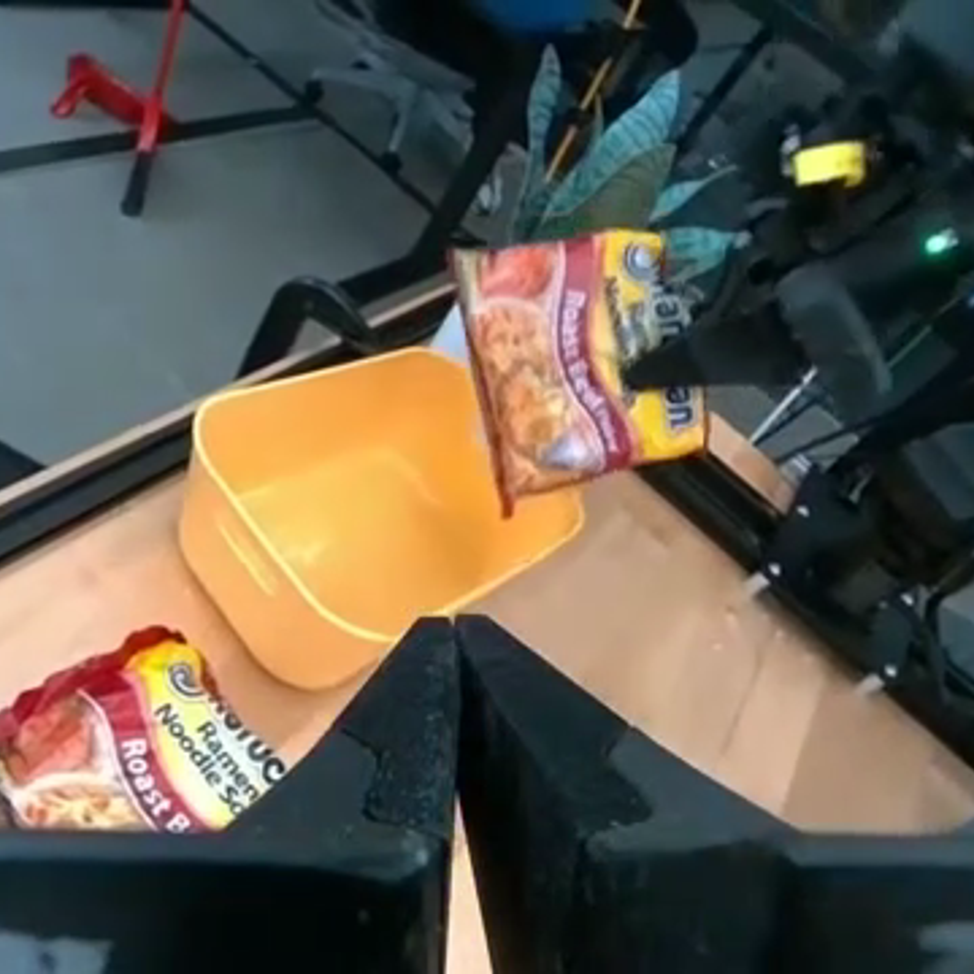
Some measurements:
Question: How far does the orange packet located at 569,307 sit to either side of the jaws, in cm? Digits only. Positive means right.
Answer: 8.9

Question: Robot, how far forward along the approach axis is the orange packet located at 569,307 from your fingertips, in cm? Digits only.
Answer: 33.9

